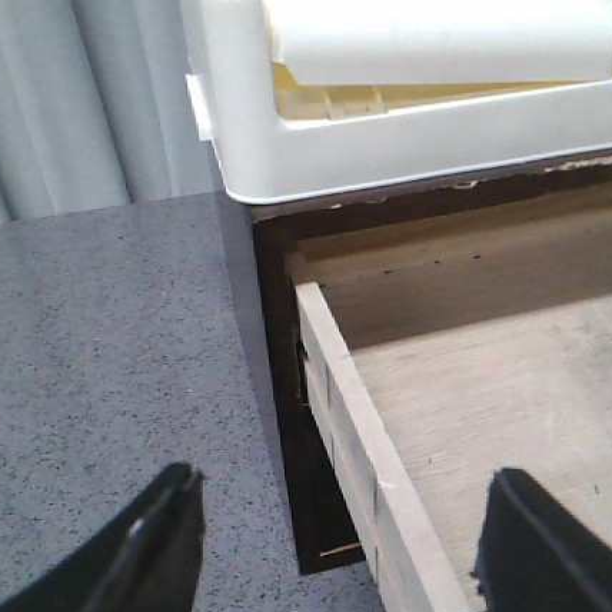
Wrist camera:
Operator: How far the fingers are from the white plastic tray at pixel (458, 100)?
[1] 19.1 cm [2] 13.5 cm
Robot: 1
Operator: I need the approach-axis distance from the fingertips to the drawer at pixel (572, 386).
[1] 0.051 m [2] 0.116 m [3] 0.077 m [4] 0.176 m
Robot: 4
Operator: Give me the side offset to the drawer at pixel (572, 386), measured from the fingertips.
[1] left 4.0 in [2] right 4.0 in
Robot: 2
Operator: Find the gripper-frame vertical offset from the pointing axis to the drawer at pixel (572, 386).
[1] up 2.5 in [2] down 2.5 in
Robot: 2
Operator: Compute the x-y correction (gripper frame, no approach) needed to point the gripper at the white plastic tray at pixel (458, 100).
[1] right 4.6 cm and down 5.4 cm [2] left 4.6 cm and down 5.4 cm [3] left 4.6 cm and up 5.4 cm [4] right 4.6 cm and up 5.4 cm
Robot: 4
